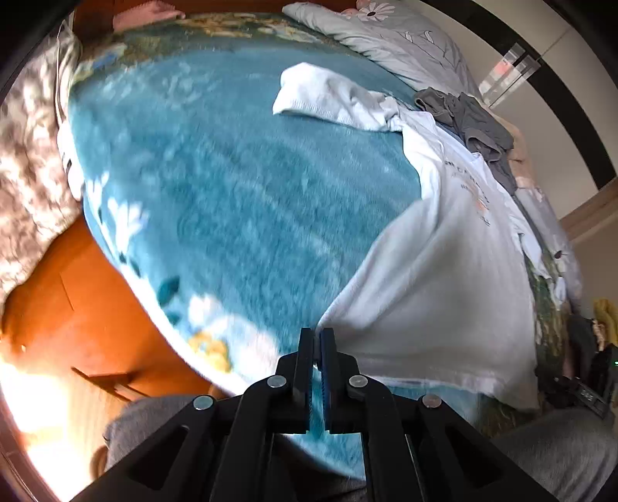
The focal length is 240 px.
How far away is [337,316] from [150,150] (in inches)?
7.07

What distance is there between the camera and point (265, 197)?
15.1cm

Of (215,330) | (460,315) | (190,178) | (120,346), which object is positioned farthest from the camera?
(120,346)

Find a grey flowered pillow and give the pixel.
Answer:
[398,42]

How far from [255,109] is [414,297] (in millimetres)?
218

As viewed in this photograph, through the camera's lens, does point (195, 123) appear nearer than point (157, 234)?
No

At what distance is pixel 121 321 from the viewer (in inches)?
15.80

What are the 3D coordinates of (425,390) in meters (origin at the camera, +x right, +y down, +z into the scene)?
(0.076, 0.080, 0.133)

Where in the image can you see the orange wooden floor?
(77,309)

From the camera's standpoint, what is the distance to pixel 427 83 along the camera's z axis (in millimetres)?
464

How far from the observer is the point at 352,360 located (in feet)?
0.299

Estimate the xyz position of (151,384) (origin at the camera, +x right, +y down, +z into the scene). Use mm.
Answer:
(-350, 246, 389)

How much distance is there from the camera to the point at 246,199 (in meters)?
0.146

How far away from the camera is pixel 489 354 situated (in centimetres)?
16.8

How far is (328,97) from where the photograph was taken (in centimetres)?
19.1

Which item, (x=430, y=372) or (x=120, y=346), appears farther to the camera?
(x=120, y=346)

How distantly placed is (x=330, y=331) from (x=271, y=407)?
5.1cm

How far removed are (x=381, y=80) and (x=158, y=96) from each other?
495 mm

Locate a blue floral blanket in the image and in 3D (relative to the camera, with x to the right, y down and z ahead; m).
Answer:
(240,192), at (-0.048, -0.052, 0.146)

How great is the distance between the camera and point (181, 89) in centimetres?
16.7

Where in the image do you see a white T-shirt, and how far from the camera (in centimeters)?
[443,270], 17.4 centimeters
